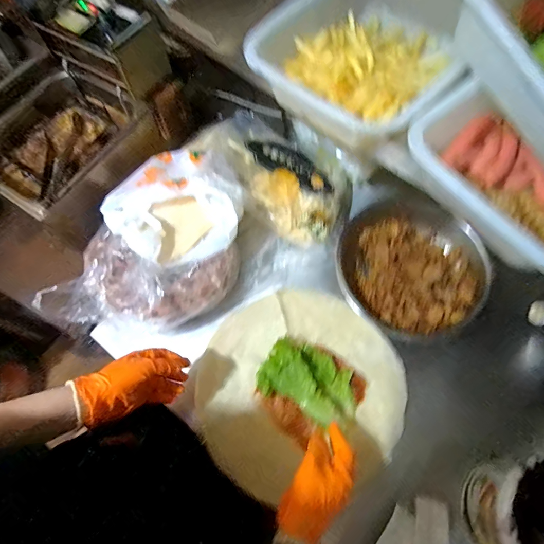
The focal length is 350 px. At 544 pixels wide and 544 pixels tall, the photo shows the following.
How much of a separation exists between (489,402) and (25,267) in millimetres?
1035

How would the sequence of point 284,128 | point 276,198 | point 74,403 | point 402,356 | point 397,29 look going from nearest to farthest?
point 74,403 → point 397,29 → point 402,356 → point 276,198 → point 284,128

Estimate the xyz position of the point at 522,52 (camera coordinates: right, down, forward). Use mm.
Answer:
(281, -247, 394)

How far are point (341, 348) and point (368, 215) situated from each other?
307 millimetres

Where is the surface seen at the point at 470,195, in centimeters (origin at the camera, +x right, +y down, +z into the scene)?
(23.1, -8.9, 40.8)

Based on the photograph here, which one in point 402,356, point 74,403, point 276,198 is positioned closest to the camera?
point 74,403

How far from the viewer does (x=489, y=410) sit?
709 millimetres

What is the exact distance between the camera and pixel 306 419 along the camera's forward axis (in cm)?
64.4

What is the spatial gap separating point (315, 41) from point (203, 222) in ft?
1.18

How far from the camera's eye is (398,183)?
29.69 inches

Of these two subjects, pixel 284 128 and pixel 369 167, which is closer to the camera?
pixel 369 167

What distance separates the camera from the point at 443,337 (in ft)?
2.15

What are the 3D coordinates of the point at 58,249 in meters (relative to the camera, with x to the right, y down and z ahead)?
(-0.476, -0.050, 0.782)

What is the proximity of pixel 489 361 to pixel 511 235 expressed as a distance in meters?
0.46

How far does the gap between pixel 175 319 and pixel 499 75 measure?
600mm

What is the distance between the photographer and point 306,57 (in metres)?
0.51

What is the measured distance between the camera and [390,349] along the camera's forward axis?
67.6 cm

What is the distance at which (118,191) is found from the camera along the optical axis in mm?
692

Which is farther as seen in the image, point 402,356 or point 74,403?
point 402,356

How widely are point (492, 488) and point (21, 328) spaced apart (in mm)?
1426

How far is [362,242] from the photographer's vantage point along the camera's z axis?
763mm

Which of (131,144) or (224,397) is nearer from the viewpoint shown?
(224,397)

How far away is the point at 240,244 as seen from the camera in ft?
2.52
